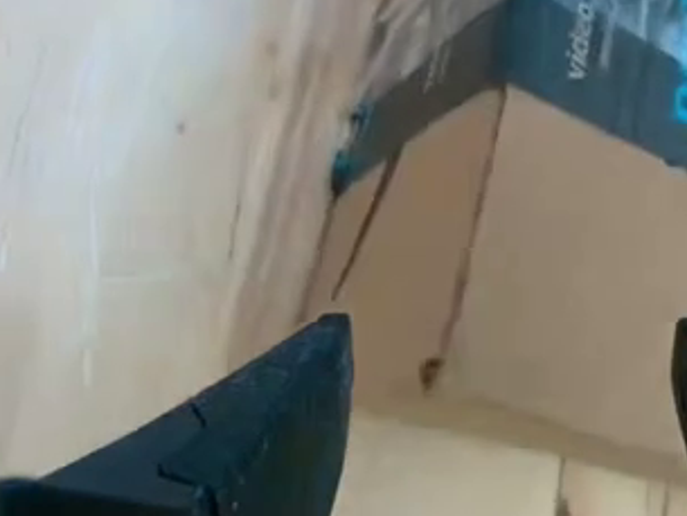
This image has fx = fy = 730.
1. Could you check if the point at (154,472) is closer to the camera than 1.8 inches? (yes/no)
no
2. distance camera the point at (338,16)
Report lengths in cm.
It's about 23.8 centimetres away.
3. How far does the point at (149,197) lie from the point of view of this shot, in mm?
It's roughly 209 millimetres from the lens.
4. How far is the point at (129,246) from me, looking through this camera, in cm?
It's roughly 20.6 centimetres from the lens.
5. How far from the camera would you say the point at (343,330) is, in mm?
It's 103 millimetres away.
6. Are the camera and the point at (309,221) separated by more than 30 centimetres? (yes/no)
no
